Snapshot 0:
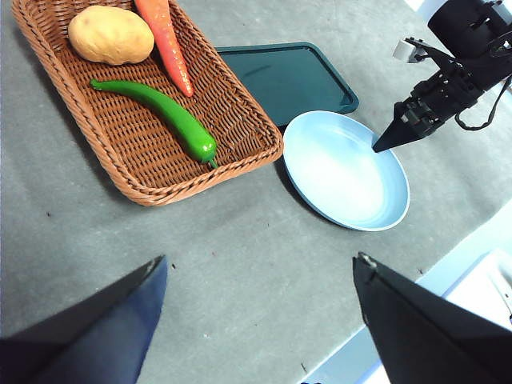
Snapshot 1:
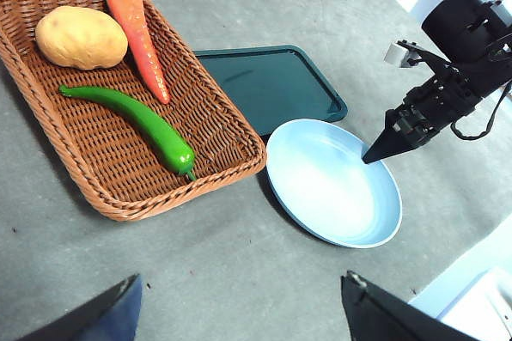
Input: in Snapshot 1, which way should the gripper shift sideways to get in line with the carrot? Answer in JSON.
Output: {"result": "left"}
